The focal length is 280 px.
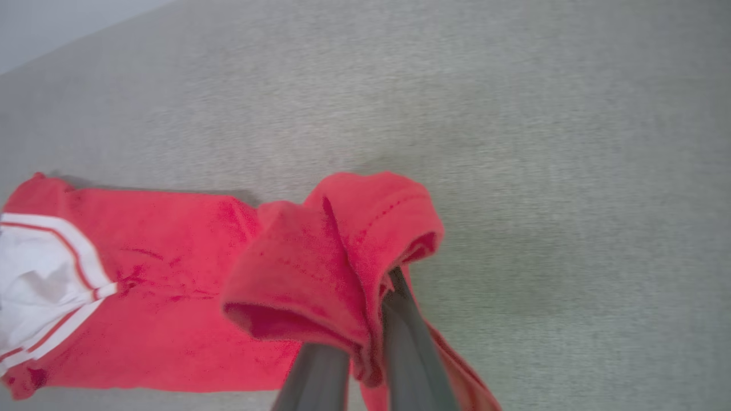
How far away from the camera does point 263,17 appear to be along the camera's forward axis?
23.5 cm

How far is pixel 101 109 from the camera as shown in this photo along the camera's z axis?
0.26 meters

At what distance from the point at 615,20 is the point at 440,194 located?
170 millimetres

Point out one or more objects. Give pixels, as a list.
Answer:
- garment (319, 262)

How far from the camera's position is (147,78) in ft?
0.82

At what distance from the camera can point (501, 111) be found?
178mm

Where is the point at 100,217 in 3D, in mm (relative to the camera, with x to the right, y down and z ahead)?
(-203, 8, 210)

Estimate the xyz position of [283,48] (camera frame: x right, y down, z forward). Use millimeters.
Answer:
(-64, -125, 220)

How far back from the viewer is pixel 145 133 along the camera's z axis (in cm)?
23.1

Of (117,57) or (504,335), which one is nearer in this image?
(504,335)

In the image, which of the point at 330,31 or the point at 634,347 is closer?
the point at 634,347

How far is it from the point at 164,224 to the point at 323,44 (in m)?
0.18

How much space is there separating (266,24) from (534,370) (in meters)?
0.31

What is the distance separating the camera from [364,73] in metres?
0.20

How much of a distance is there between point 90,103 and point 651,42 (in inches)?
18.27

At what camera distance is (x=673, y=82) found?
0.16m

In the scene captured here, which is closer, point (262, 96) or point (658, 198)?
point (658, 198)

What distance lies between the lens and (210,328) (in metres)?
0.18
